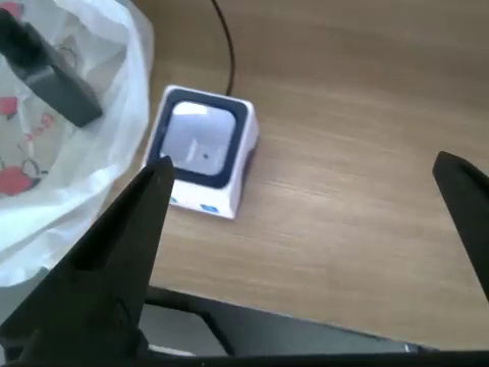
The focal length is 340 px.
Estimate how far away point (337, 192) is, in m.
0.372
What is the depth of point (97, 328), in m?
0.066
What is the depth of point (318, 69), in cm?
42.2
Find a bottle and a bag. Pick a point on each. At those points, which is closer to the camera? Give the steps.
Bottle: at (40, 66), depth ≈ 30.7 cm
Bag: at (38, 167), depth ≈ 37.8 cm
Depths: 30.7 < 37.8
Closer to the camera: bottle
